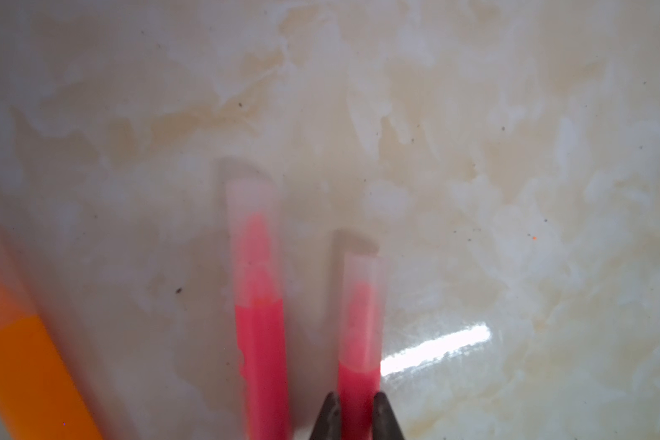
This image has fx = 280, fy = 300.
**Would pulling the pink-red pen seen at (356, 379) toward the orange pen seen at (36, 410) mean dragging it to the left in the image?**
yes

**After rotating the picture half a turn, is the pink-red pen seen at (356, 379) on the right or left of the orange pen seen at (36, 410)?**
left

